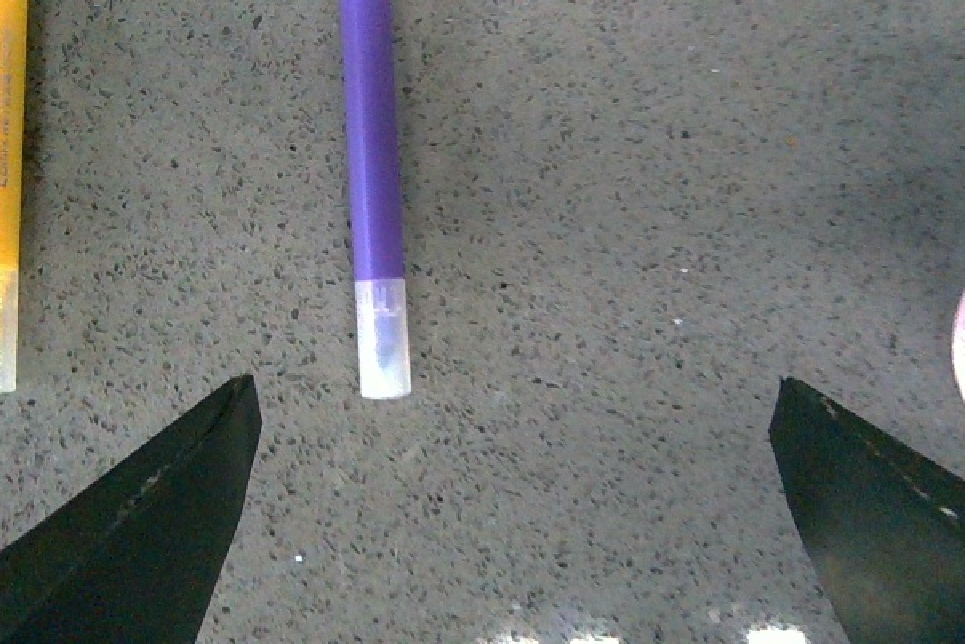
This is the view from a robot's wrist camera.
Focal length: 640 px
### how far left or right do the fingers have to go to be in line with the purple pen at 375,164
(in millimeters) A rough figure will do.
Left 32 mm.

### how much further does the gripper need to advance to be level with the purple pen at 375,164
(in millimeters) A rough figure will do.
105 mm.

